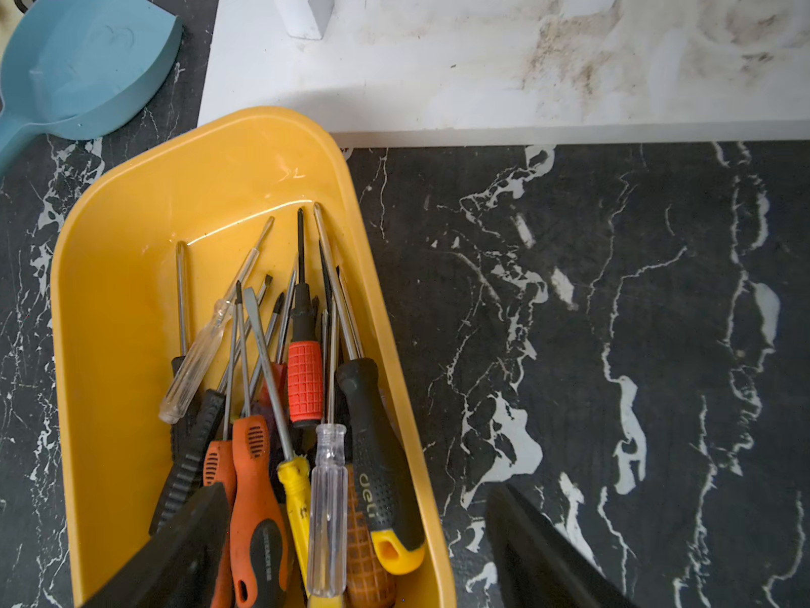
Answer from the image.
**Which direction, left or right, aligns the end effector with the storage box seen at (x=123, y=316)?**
Left

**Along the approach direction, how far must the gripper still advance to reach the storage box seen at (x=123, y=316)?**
0.120 m

